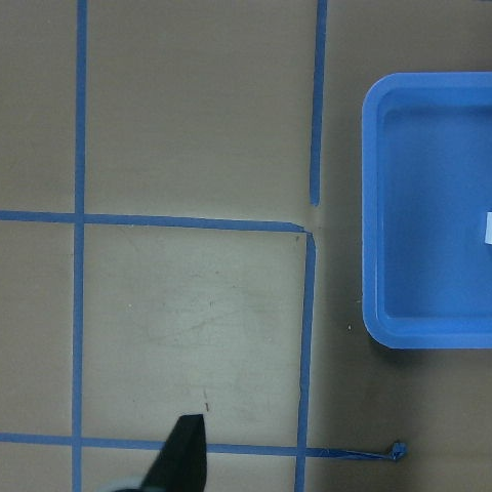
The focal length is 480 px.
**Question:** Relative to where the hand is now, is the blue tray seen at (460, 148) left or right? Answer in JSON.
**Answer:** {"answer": "right"}

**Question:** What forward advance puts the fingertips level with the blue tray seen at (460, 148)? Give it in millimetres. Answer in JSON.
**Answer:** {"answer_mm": 341}

